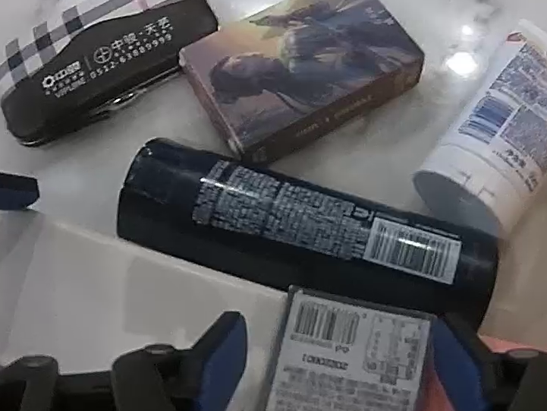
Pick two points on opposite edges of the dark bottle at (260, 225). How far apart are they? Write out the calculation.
True size ~ 13.3 cm
Edges: (123, 185), (491, 293)
Size in pixels = sqrt((491 - 123)**2 + (293 - 185)**2) = 384 px
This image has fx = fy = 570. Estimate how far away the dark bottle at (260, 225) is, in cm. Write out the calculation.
Depth = focal length * true size / size in pixels = 570 * 13.3 / 384 = 19.7 cm
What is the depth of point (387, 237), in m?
0.189
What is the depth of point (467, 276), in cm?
18.4
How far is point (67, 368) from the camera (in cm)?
16.7
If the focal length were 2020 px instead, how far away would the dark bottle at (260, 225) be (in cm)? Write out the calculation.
Depth = focal length * true size / size in pixels = 2020 * 13.3 / 384 = 70.0 cm
